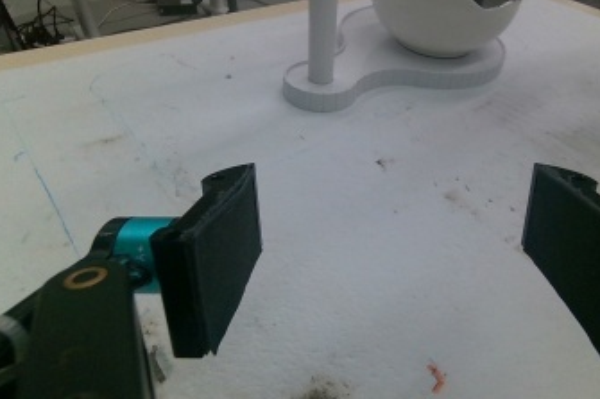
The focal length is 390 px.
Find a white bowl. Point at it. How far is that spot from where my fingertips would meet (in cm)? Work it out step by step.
Where the fingertips would meet: pixel (391, 210), depth ≈ 11.4 cm
White bowl: pixel (441, 24), depth ≈ 31.5 cm
Ahead = object depth - fingertip depth = 31.5 - 11.4 = 20.1 cm
Right of the fingertips ≈ 5.8 cm
Down from the fingertips ≈ -13.8 cm
Total distance = √(ahead² + right² + down²) = √(20.1² + 5.8² + (-13.8)²) = 25.1 cm
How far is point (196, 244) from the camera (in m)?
0.071
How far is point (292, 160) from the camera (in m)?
0.255
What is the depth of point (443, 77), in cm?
34.0
